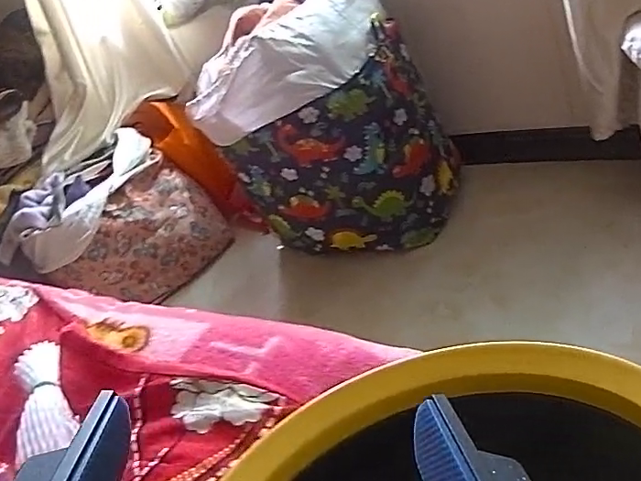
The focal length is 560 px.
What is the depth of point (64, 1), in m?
1.60
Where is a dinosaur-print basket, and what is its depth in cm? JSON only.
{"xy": [360, 169], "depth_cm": 119.6}
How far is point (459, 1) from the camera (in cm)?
121.3
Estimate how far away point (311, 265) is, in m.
1.45
